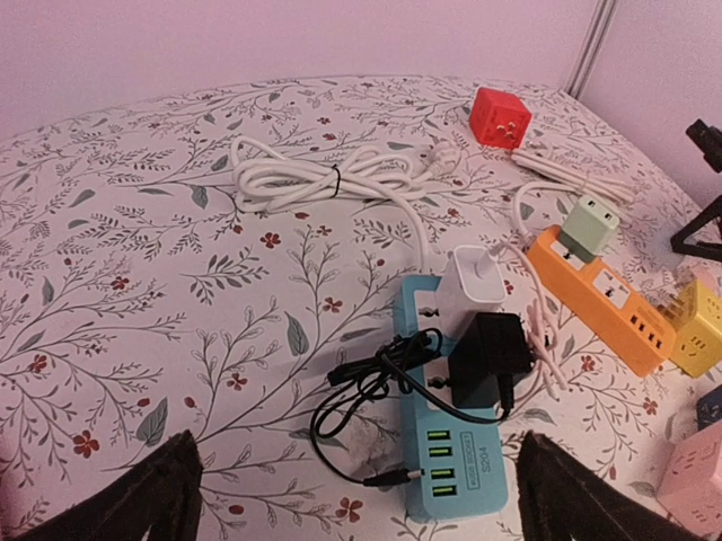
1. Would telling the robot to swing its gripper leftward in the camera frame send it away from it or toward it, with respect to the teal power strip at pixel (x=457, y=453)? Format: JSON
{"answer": "away from it"}
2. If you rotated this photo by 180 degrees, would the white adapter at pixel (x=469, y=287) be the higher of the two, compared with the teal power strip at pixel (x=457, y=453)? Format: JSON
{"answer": "no"}
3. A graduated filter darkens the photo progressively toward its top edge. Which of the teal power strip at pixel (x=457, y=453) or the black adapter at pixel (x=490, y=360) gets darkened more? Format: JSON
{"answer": "the black adapter"}
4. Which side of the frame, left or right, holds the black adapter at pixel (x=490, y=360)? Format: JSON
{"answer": "right"}
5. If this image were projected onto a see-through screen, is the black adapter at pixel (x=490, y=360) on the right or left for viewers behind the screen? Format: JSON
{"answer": "left"}
